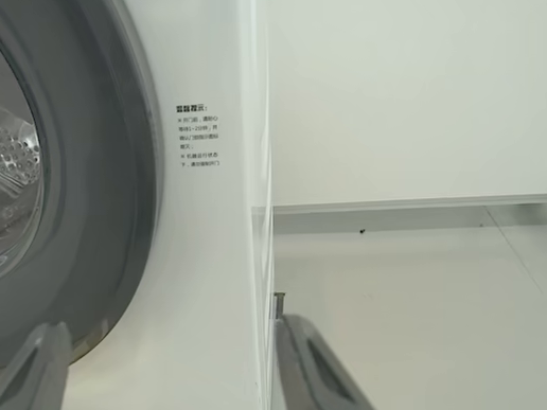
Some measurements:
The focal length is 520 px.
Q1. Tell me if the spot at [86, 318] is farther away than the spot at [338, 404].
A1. yes

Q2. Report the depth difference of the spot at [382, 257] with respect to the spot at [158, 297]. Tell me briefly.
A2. Roughly 61.9 cm farther from the camera.

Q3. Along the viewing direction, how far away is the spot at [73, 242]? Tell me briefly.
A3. 39.1 cm or so.

